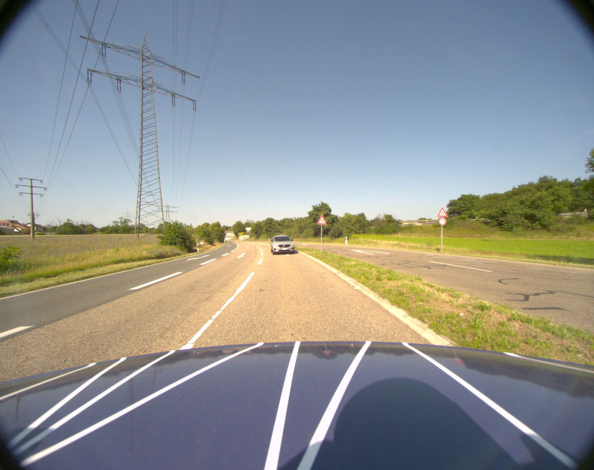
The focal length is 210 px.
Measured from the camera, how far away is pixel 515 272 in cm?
784

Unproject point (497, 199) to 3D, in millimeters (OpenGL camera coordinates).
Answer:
(71666, 13612, -74943)

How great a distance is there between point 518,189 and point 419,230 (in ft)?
144

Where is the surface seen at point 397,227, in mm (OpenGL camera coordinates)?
(30155, 2939, -63126)

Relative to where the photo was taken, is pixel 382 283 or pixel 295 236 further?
pixel 295 236

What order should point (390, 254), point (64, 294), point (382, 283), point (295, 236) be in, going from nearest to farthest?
point (382, 283)
point (64, 294)
point (390, 254)
point (295, 236)

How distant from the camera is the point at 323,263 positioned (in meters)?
11.0

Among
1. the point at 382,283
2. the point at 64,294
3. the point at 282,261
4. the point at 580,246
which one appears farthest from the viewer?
the point at 580,246

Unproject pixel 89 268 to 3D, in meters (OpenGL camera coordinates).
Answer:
(-11.44, -1.68, -11.43)

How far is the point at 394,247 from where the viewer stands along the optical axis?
23.2 m

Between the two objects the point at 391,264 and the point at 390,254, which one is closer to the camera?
the point at 391,264

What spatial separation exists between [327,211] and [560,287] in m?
42.7

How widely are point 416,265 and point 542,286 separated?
443 centimetres

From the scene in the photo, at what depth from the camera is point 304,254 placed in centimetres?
1668

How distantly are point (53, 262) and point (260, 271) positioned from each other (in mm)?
13020

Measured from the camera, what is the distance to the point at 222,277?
8.87 m

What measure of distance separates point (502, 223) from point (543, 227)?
777 cm

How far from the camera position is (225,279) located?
842cm

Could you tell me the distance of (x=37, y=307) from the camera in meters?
5.48

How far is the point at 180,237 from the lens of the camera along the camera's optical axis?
1034 inches

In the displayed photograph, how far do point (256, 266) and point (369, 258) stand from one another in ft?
23.8

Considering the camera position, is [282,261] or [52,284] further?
[282,261]

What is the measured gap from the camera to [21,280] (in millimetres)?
8443
